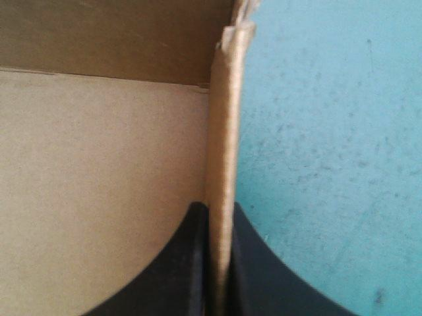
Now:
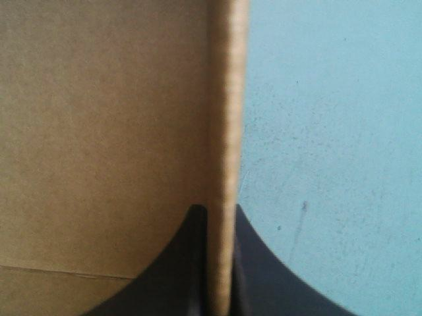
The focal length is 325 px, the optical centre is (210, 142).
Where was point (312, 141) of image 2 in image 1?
[402, 165]
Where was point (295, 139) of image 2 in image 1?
[364, 162]
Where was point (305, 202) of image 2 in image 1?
[381, 290]
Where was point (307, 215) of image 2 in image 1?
[383, 315]
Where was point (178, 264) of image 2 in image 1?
on the gripper
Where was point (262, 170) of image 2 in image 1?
[294, 230]
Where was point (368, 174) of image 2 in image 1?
out of view
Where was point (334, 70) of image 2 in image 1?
out of view
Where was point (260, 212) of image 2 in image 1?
hidden
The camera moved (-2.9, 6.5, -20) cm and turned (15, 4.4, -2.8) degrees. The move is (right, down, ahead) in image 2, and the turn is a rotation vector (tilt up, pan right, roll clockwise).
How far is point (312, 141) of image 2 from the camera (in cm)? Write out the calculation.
In image 1: (402, 165)
Lens distortion: small
Corrected for the turn = (402, 165) rotated by (-15, -4.4, 2.8) degrees = (376, 260)
Parallax in y = 260 - 141 = 119 px
Pixels from centre = 260 - 142 = 118 px
Depth = (focal length × move down - pixels from centre × move ahead) / parallax = (325 × 6.5 - 118 × (-20)) / 119 = (2112.5 - (-2360)) / 119 = 4472.5 / 119 = 37.6 cm
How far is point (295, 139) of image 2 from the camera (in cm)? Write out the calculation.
In image 1: (364, 162)
Lens distortion: small
Corrected for the turn = (364, 162) rotated by (-15, -4.4, 2.8) degrees = (338, 256)
Parallax in y = 256 - 139 = 117 px
Pixels from centre = 256 - 142 = 114 px
Depth = (focal length × move down - pixels from centre × move ahead) / parallax = (325 × 6.5 - 114 × (-20)) / 117 = (2112.5 - (-2280)) / 117 = 4392.5 / 117 = 37.5 cm
